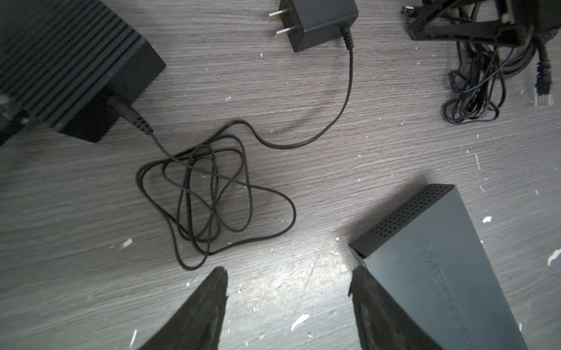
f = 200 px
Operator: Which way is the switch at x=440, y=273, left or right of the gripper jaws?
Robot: right
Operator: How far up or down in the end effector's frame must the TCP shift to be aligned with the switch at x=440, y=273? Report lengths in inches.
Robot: down by 2.1in
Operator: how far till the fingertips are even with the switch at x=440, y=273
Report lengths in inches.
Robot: 1.6in
